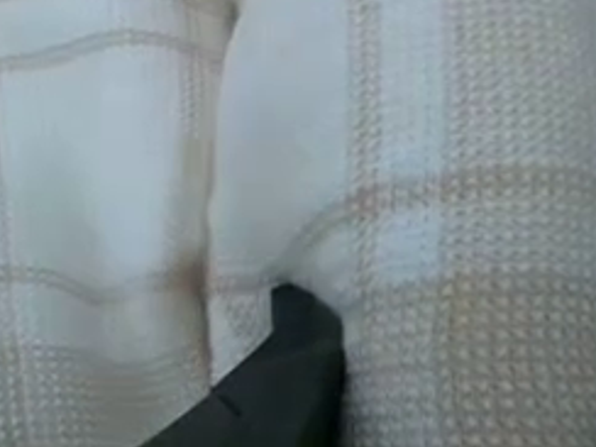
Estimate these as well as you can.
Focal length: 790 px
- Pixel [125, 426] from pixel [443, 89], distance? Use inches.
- About 3.0 in.
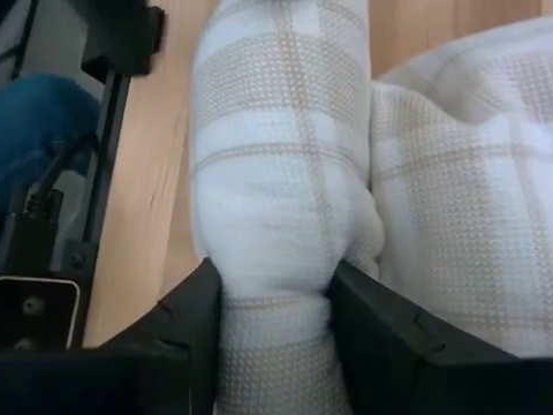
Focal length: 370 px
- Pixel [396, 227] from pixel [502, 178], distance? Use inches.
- About 1.2 in.
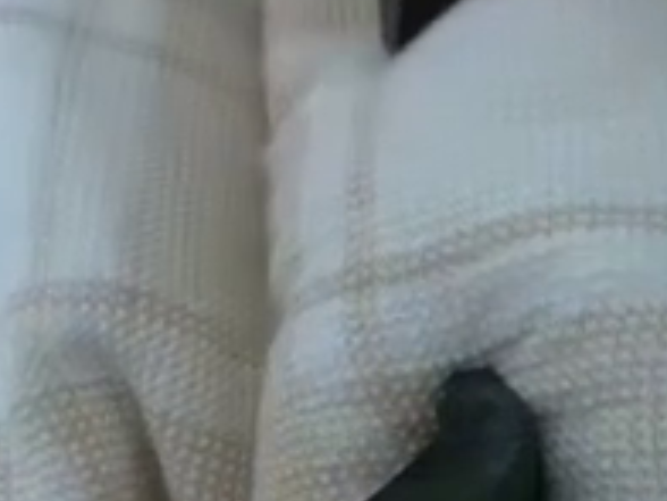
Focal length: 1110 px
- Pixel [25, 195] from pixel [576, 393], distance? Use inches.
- About 3.7 in.
